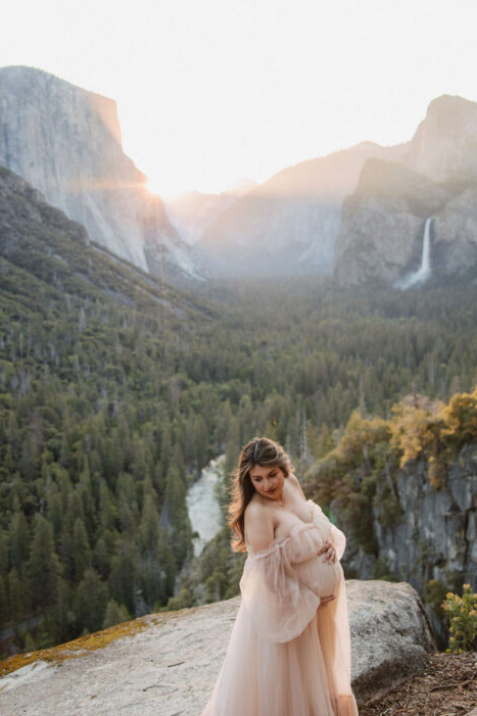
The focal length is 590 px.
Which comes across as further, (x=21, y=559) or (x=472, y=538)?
(x=21, y=559)

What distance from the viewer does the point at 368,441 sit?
1306 inches

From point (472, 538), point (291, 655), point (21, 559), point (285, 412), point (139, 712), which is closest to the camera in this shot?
point (291, 655)

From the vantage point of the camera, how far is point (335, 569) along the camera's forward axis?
4.52 m

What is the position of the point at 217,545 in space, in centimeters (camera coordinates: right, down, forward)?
(-147, 1290, 4058)

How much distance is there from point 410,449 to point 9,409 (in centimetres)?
5120

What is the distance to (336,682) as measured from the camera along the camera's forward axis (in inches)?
178

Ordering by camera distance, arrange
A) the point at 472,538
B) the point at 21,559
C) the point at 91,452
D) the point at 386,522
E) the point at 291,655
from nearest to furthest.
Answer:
the point at 291,655
the point at 472,538
the point at 386,522
the point at 21,559
the point at 91,452

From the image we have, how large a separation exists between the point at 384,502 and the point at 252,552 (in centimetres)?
2795

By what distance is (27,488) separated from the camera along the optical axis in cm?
5235

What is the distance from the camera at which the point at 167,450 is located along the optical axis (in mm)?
60441

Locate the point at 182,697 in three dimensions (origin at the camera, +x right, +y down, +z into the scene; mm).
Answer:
(-680, 4108, 7190)

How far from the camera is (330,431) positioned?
58236 millimetres

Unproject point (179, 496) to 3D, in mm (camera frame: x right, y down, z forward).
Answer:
(-5047, 11874, 50457)

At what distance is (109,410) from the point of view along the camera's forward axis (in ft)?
251

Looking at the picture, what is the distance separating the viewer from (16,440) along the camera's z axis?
58.5 meters

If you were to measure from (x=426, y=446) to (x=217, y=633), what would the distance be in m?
19.7

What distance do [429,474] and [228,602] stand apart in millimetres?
17604

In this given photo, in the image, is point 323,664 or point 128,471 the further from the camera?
point 128,471

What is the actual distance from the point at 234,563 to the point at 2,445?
3260cm

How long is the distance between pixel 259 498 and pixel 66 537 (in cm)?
4137

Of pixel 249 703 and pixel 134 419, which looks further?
pixel 134 419

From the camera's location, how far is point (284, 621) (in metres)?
4.27
